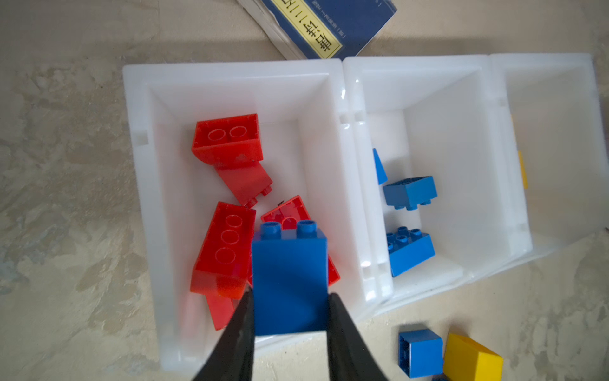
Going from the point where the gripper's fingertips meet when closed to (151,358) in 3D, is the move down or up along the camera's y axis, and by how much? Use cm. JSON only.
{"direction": "down", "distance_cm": 7.8}

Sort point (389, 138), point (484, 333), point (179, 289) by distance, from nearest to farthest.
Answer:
point (179, 289), point (389, 138), point (484, 333)

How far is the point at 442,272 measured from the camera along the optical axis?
183mm

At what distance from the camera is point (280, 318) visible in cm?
9.0

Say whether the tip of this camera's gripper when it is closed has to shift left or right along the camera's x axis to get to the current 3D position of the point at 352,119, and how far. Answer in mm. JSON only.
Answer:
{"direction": "right", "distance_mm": 36}

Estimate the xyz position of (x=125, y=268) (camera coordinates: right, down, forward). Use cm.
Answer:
(-13.4, 6.2, 16.8)

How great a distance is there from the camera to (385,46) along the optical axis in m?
0.229

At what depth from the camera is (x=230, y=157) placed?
155mm

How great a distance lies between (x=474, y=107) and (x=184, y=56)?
0.241 metres

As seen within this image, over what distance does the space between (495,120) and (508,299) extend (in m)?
0.219

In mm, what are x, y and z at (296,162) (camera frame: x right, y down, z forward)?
(1, -20, 200)

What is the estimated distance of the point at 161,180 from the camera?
11.0cm

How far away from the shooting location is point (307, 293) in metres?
0.090

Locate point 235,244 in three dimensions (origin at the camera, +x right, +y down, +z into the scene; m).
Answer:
(-0.040, 0.038, 0.144)

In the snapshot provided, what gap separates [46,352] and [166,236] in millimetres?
154

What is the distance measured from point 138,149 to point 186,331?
0.094 metres

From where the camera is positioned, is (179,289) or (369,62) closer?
(179,289)

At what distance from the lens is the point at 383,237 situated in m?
0.130

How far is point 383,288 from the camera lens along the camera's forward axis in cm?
12.9

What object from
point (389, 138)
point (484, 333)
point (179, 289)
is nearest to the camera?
point (179, 289)

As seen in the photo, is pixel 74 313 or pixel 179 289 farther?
pixel 74 313

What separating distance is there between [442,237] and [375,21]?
0.690 feet

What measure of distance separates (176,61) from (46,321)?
0.692 ft

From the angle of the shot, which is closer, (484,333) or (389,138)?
(389,138)

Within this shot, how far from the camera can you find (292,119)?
0.643 ft

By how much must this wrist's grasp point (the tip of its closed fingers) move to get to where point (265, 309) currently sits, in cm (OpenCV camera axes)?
(-1.1, -0.2, -0.5)

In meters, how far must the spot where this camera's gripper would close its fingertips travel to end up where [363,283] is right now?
0.054
